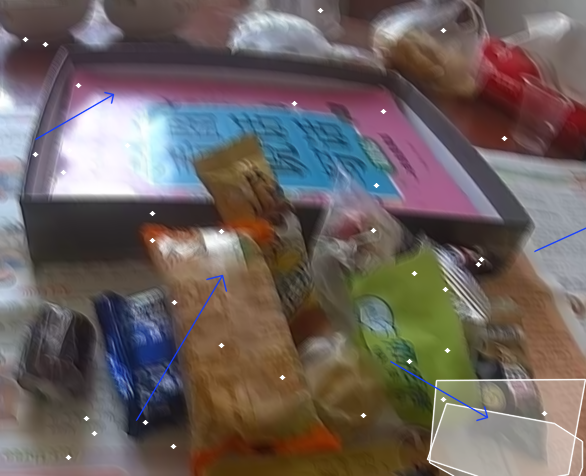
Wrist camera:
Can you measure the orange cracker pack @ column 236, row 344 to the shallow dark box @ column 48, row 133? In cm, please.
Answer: 21.3 cm
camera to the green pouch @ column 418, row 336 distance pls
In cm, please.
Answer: 17.5 cm
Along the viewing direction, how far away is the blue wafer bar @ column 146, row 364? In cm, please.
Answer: 17.7 cm
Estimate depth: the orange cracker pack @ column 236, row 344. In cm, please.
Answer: 16.1 cm
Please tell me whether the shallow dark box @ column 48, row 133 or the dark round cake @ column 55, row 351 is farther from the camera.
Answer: the shallow dark box
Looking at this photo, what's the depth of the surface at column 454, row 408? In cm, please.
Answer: 18.7 cm
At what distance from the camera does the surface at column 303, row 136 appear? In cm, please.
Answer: 37.4 cm
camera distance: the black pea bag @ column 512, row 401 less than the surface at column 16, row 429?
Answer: no
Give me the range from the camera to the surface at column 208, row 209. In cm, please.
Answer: 23.5 cm
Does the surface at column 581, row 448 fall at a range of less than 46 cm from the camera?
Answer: yes
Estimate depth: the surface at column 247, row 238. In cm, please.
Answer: 19.2 cm
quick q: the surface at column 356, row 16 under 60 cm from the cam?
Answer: no
